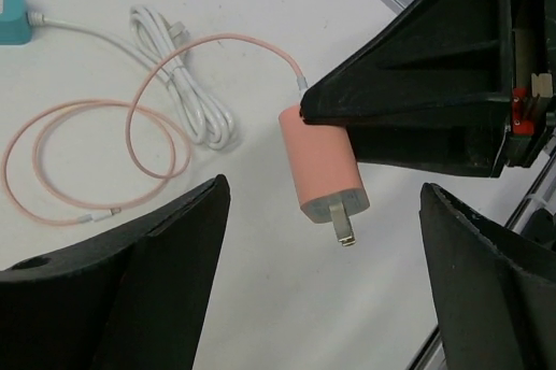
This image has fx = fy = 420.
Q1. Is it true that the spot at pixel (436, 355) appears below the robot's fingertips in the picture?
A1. Yes.

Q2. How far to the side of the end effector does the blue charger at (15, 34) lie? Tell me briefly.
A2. 29.7cm to the left, roughly.

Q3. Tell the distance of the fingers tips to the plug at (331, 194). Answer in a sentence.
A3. The fingertips are 1.1cm from the plug at (331, 194).

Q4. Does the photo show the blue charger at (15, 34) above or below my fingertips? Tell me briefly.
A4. In the photo, the blue charger at (15, 34) is above the fingertips.

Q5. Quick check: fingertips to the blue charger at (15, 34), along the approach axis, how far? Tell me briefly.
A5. 23.5cm along the approach axis.

